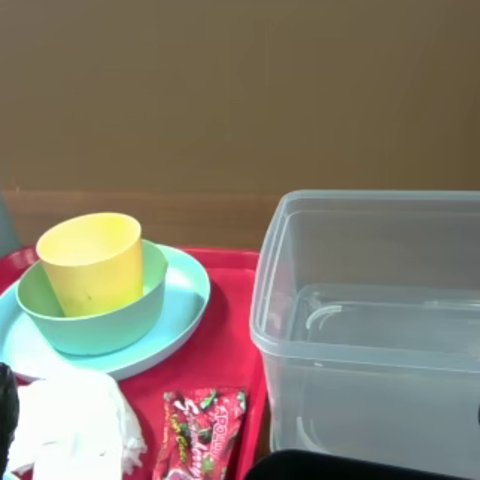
[request] Taking max over x of the image's centre point and the bowl located at 99,333, which would be picked, the centre or the object?
[reply] the centre
[request] Pulling the plate located at 20,348 to centre it in the picture: is the trailing edge its left or right side?
[reply] left
[request] Scanning this image left to right, as in English, would you reach the bowl located at 99,333 before or after the centre?
[reply] before
